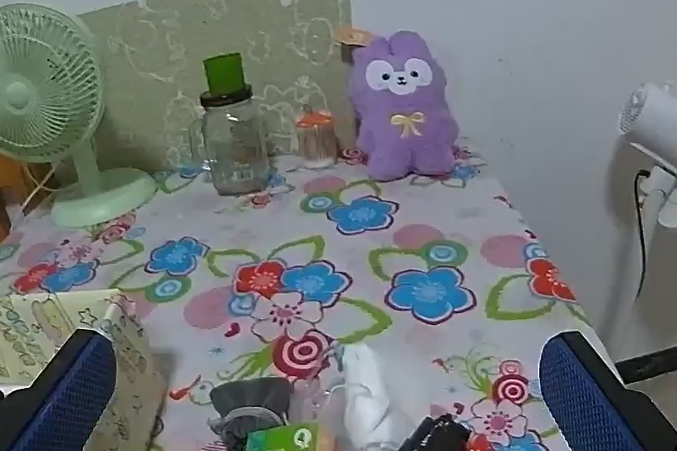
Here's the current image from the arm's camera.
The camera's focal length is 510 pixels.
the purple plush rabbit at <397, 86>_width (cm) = 12.2
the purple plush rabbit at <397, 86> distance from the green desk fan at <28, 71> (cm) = 48.2
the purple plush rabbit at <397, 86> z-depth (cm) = 67.9
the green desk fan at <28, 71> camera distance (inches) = 21.3
